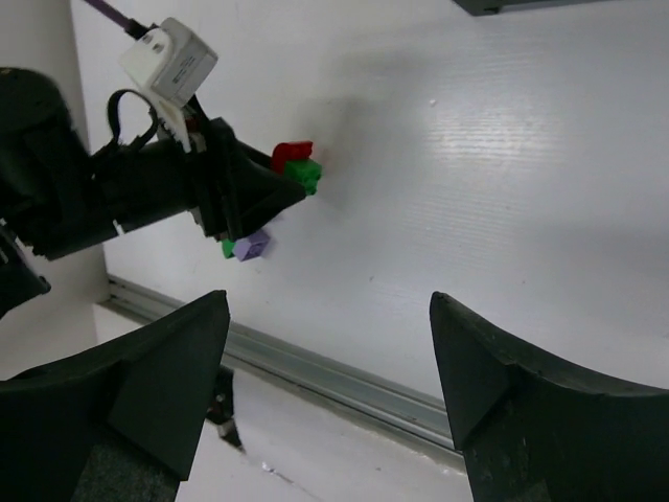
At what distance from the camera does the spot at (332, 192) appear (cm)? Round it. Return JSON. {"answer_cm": 43}
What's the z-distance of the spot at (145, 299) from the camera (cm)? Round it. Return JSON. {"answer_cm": 70}
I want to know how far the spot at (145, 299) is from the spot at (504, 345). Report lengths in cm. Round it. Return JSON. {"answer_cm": 72}
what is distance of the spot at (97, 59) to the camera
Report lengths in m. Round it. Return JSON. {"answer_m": 0.62}
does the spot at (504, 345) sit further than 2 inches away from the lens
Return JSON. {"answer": true}
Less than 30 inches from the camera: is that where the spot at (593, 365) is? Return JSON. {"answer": true}
